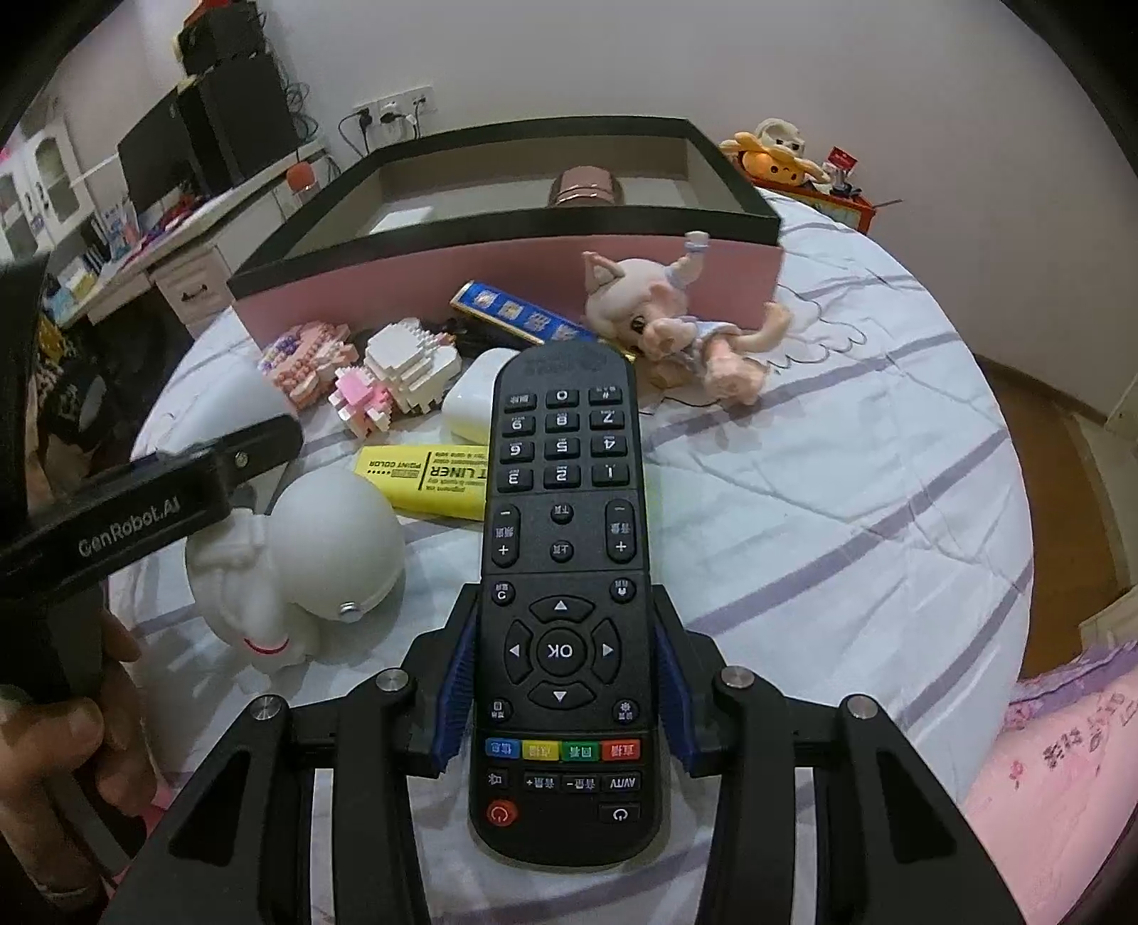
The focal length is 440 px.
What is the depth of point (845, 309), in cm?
19.0
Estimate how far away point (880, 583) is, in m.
0.113
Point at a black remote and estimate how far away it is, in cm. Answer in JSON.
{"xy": [562, 753], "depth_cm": 8.5}
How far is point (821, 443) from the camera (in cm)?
14.5
